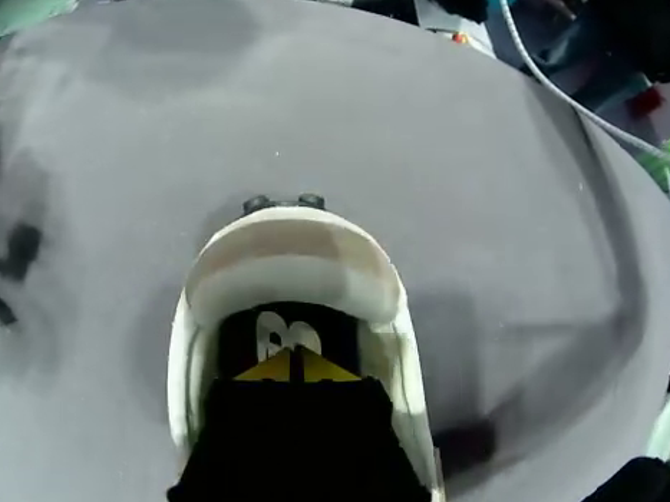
measured depth of point x=141, y=415 (cm): 14
point x=501, y=393 / point x=521, y=425 distance (cm): 5
depth at point x=442, y=211 (cm): 20
distance point x=287, y=122 to point x=190, y=218 (cm): 9
Euclidean distance point x=399, y=217 to point x=442, y=211 (cm): 3
point x=501, y=393 distance to camera (cm): 19
